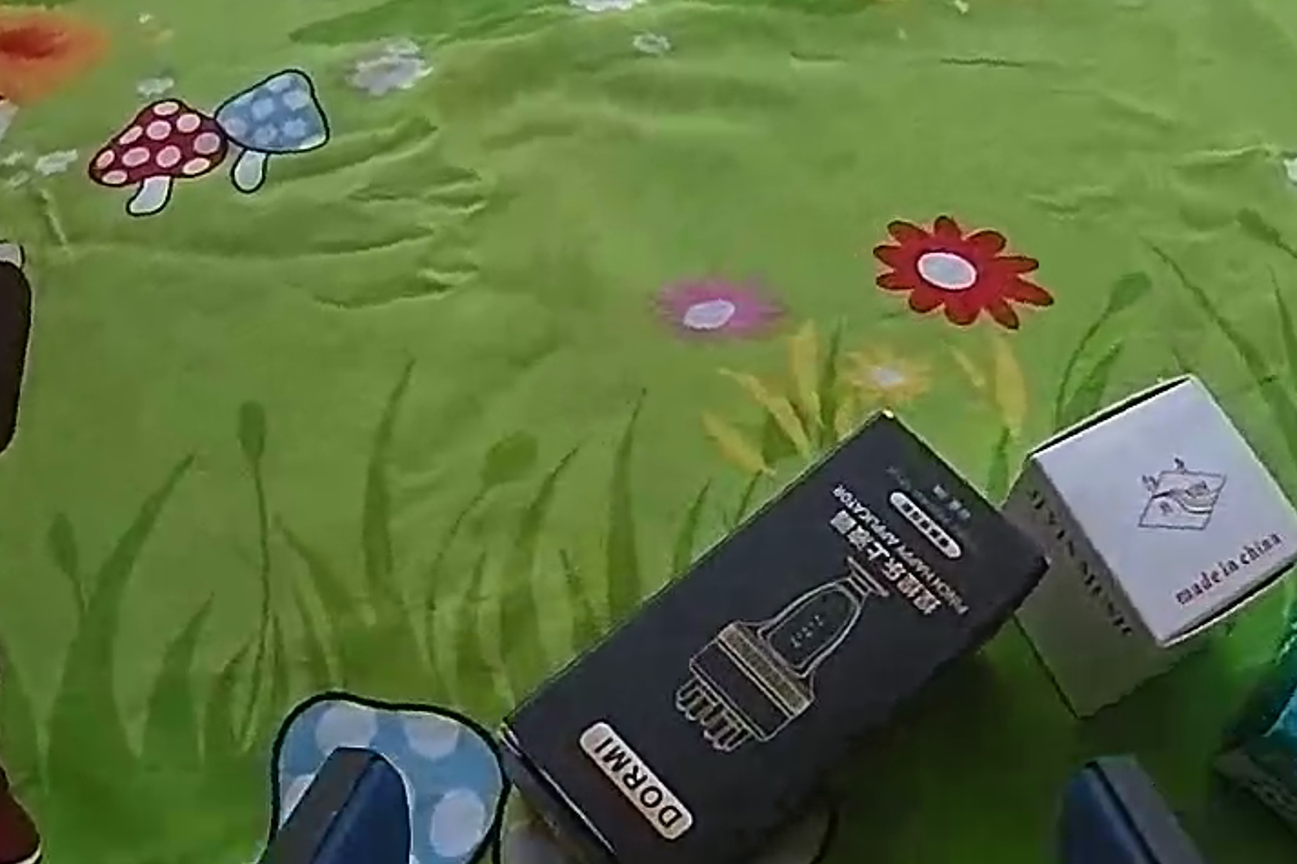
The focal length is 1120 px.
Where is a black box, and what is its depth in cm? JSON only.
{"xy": [692, 733], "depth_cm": 15.6}
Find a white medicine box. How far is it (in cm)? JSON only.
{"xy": [1157, 519], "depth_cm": 17.8}
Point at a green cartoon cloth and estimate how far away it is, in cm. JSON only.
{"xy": [339, 100], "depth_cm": 26.5}
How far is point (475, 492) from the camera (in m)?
0.215
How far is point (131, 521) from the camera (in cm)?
20.5
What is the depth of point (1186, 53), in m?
0.308
